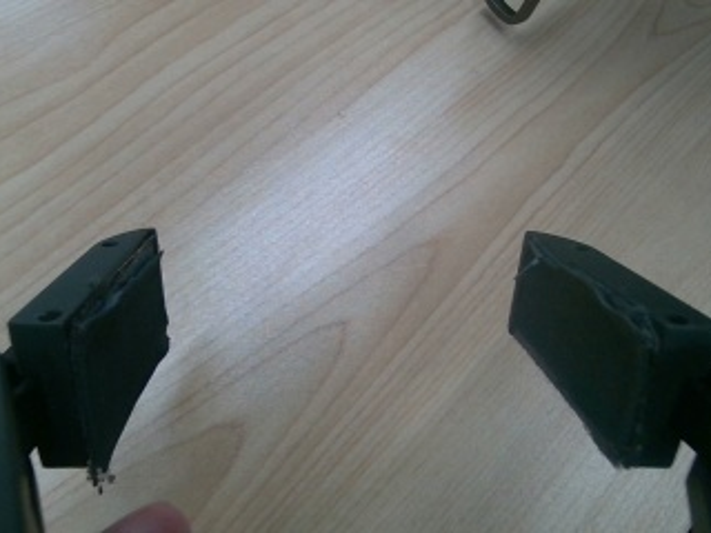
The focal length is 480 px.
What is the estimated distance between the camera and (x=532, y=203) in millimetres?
165

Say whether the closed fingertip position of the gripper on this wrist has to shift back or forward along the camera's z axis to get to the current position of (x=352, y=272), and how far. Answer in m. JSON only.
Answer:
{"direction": "forward", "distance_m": 0.036}

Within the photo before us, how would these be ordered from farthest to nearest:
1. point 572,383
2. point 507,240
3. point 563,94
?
point 563,94 > point 507,240 > point 572,383

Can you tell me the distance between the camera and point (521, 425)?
0.447ft

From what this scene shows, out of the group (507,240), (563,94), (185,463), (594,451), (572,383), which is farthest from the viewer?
(563,94)

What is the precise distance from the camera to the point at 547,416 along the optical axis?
13.9cm

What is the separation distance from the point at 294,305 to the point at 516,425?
69 millimetres

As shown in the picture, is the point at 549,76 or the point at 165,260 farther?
the point at 549,76

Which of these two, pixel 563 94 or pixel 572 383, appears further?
pixel 563 94

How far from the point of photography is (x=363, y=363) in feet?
0.441

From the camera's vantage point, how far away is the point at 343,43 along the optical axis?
0.580ft

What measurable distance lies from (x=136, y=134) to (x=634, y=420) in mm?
148

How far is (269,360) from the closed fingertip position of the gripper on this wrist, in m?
0.041

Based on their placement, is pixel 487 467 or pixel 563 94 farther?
pixel 563 94

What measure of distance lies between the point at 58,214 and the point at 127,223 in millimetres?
20

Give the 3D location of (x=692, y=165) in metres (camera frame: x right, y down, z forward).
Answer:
(0.120, -0.036, 0.184)

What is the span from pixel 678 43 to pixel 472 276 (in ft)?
0.478

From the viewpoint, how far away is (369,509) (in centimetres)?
12.1

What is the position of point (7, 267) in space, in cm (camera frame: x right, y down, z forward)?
(-9.7, 0.0, 12.5)

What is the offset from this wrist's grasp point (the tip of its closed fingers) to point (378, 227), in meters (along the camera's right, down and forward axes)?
(0.013, -0.007, 0.043)

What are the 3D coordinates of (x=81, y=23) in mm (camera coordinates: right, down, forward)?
(-96, -85, 160)

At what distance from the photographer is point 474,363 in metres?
0.140

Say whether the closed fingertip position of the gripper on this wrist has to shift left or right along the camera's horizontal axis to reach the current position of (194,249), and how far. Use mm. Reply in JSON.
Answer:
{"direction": "left", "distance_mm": 41}

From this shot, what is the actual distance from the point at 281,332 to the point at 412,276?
43 mm

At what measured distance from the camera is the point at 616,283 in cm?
8.2

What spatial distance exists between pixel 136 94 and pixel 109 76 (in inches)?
0.47

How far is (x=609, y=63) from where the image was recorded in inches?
7.76
